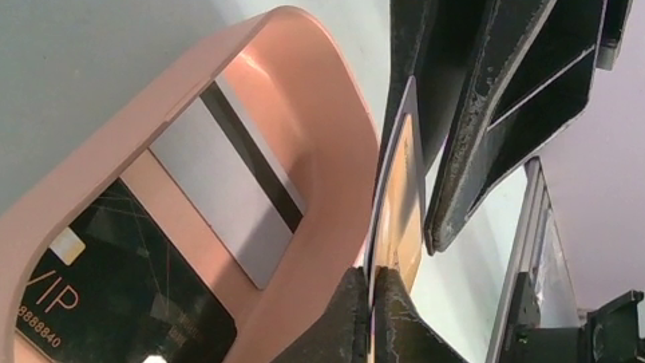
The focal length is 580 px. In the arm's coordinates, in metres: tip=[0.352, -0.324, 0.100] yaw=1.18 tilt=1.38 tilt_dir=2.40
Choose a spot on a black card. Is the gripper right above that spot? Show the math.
Black card: pixel (121, 307)
Where the gripper would land: (147, 302)
Gap right in the image ≈ -0.010 m
Gap up in the image ≈ -0.003 m
Image right, in the arm's axes = (cos(yaw), sin(yaw)) = (cos(1.18), sin(1.18)) = (0.381, 0.925)
Image up, in the arm's axes = (-sin(yaw), cos(yaw)) = (-0.925, 0.381)
Move = gap right · image right + gap up · image up = -0.010 · (0.381, 0.925) + (-0.003) · (-0.925, 0.381) = (-0.001, -0.010) m
Target = tip + move = (0.352, -0.324) + (-0.001, -0.010) = (0.351, -0.334) m
Length of the move = √((-0.001)² + (-0.010)²) = 0.010 m
Lined up (within 0.02 m)? 0.010 < 0.02, so yes
